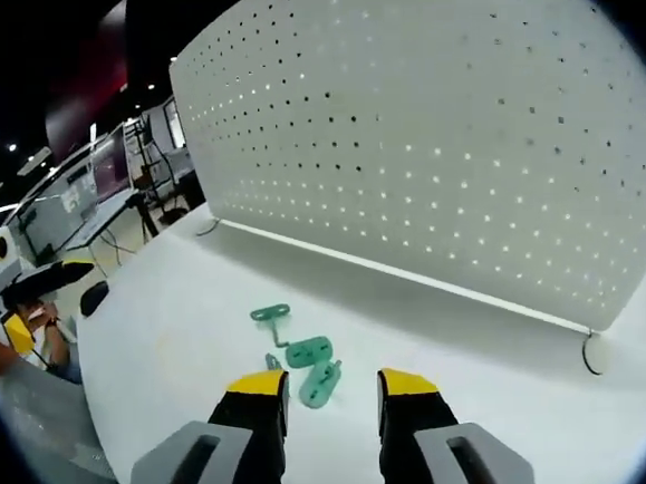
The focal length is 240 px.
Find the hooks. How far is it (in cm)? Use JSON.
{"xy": [306, 364], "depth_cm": 20.3}
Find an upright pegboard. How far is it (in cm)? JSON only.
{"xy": [441, 131], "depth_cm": 15.4}
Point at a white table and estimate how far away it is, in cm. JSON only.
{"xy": [173, 321], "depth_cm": 26.1}
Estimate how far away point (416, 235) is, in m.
0.231
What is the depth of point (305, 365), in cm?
20.2
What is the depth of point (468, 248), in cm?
20.4
